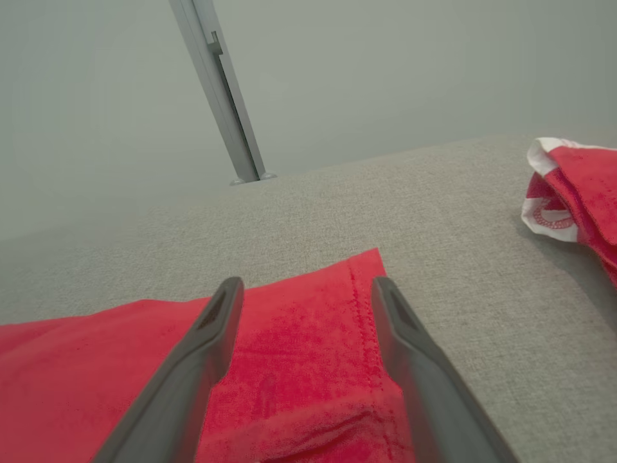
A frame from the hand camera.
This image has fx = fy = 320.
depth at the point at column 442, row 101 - 603 mm
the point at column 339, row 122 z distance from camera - 627 mm
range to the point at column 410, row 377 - 72 mm
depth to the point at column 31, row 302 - 235 mm
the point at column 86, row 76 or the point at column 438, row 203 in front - The point at column 438, row 203
